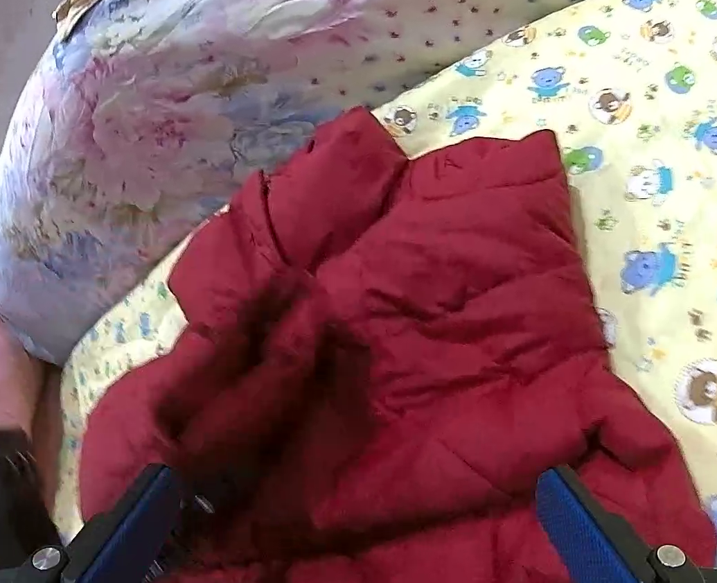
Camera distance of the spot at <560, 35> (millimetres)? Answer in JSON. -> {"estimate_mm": 264}
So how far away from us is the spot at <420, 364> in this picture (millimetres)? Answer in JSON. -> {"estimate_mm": 204}
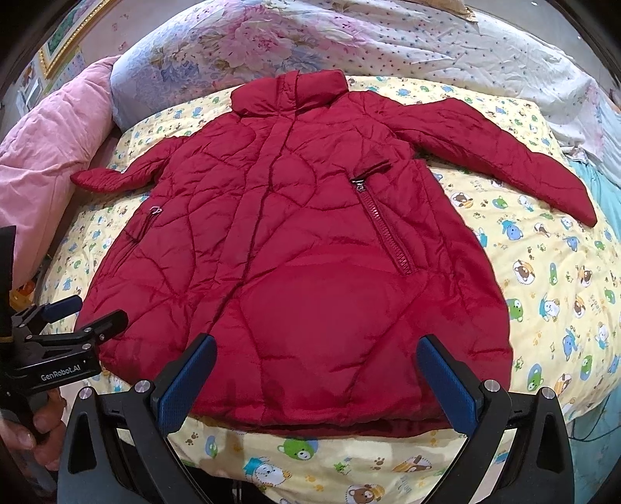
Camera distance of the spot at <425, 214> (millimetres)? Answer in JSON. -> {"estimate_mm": 193}
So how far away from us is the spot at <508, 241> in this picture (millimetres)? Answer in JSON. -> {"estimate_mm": 203}
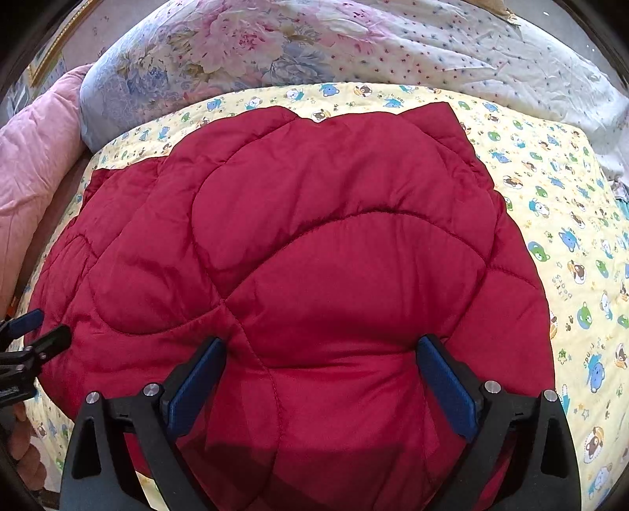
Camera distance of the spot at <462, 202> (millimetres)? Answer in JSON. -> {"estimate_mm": 110}
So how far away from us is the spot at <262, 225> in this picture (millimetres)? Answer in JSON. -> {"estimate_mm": 103}
